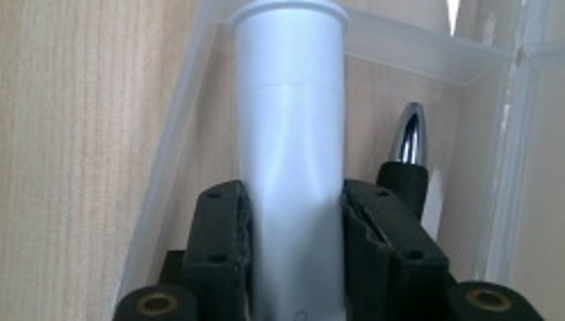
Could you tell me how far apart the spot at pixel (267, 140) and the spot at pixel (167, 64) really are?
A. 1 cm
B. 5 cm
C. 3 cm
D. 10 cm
B
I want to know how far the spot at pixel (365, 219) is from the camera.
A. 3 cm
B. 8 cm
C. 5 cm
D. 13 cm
B
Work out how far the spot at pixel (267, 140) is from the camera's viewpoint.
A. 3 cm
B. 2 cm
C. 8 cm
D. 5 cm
C
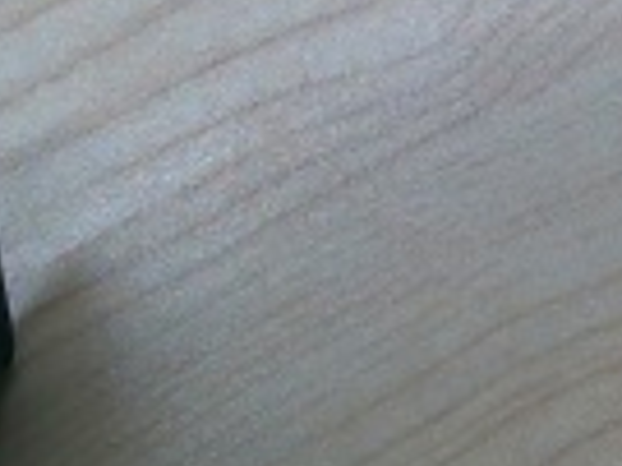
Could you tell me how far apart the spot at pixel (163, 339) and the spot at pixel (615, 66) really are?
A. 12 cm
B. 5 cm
B
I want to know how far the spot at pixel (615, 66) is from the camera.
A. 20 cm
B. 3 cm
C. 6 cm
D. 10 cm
D
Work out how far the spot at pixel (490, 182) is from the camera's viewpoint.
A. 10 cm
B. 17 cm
A
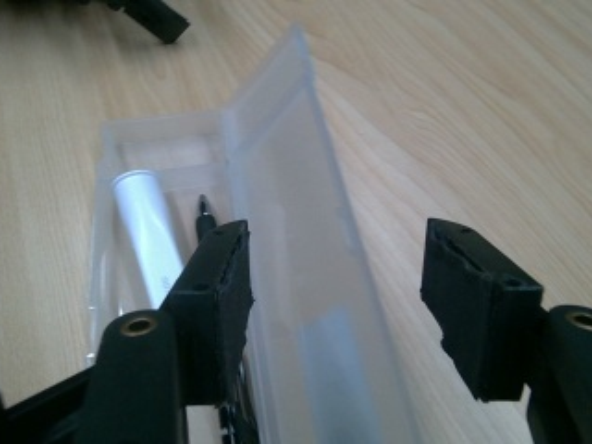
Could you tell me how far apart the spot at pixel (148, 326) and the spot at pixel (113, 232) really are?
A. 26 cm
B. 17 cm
B
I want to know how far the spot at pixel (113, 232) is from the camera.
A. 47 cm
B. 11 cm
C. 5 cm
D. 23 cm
D
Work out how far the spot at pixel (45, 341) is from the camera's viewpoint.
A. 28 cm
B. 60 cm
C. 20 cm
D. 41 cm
C
